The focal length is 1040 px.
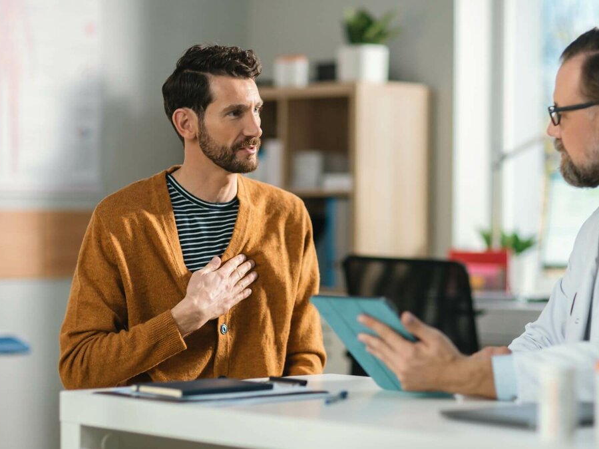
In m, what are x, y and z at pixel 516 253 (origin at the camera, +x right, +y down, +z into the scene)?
(0.90, 0.12, 4.29)

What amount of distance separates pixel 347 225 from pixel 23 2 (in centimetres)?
157

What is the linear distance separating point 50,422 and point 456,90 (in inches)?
85.5

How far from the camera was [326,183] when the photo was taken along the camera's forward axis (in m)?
4.38

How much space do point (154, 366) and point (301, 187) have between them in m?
2.35

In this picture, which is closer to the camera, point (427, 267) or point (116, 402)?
point (116, 402)

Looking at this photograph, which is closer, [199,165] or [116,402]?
[116,402]

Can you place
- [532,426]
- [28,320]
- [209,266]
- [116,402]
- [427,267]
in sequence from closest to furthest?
1. [532,426]
2. [116,402]
3. [209,266]
4. [427,267]
5. [28,320]

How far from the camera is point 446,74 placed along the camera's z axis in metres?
4.45

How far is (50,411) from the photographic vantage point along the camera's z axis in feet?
13.7

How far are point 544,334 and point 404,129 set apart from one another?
251 centimetres

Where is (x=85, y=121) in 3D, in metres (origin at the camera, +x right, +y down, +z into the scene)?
(-0.89, -0.43, 4.31)

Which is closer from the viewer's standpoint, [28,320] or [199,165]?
[199,165]

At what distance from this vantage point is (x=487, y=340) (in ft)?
12.9

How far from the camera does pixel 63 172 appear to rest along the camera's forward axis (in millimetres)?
4219

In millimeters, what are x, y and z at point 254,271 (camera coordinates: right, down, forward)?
(-102, 107, 2344)

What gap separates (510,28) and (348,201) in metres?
1.09

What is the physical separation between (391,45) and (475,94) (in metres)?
0.43

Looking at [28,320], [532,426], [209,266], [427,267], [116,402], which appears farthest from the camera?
[28,320]

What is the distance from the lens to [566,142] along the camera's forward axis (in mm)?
1915

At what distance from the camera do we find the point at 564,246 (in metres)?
4.46

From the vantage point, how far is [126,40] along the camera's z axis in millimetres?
4484

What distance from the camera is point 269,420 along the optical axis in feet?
4.66
